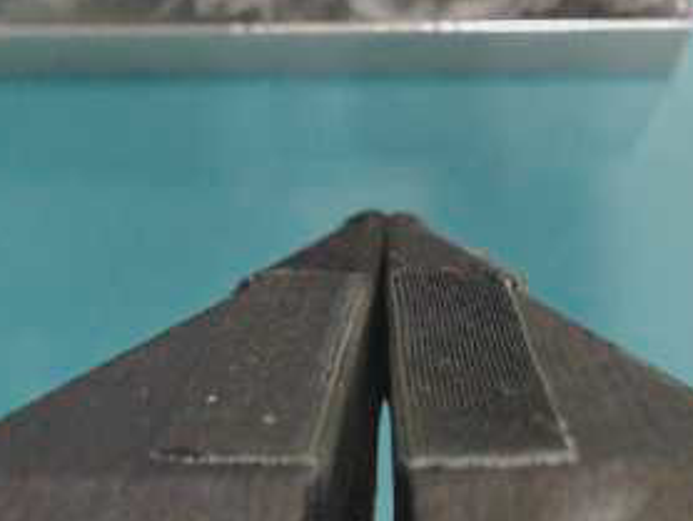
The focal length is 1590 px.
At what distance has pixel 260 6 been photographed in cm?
27.7

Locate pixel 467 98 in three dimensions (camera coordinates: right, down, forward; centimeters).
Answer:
(2.2, -3.0, 29.2)

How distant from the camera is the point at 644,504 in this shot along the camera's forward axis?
0.08 m

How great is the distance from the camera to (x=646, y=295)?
0.28 metres

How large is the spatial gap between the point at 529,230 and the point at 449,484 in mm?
203

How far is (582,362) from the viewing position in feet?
0.35

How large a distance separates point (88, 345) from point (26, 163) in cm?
3.7

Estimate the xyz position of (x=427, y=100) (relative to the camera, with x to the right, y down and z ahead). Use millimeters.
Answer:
(15, -29, 292)

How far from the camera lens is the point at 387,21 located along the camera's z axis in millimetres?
275

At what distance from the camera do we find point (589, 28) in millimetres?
273

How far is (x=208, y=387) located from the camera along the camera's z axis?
10.2 centimetres

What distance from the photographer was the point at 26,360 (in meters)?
0.28

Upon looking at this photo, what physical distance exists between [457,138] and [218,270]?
0.05 meters

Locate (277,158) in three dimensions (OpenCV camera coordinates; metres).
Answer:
(-0.013, -0.019, 0.291)

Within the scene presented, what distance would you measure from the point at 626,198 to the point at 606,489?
0.678ft

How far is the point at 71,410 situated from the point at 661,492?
0.04 meters

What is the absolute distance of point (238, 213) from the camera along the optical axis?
0.29 metres
